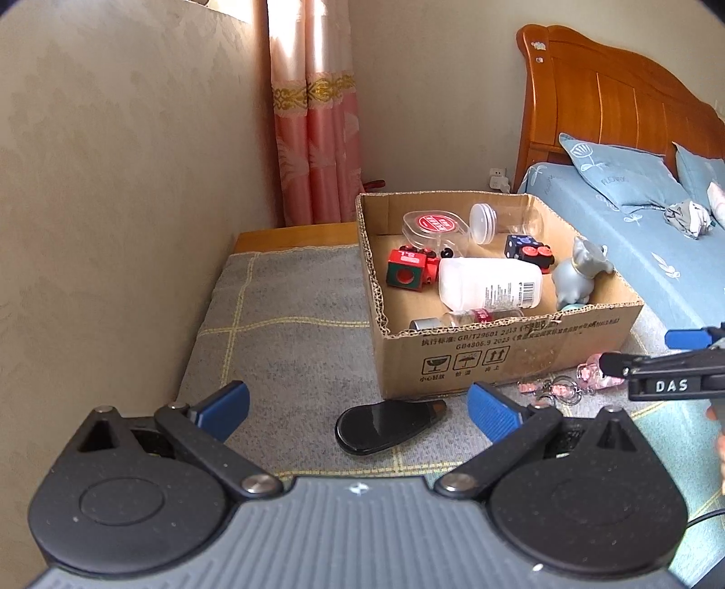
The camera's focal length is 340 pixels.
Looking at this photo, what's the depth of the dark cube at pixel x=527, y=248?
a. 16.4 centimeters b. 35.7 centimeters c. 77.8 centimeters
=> b
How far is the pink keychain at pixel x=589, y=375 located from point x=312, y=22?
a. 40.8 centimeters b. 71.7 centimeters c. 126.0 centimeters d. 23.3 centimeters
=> b
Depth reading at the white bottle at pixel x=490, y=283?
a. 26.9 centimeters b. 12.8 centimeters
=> a
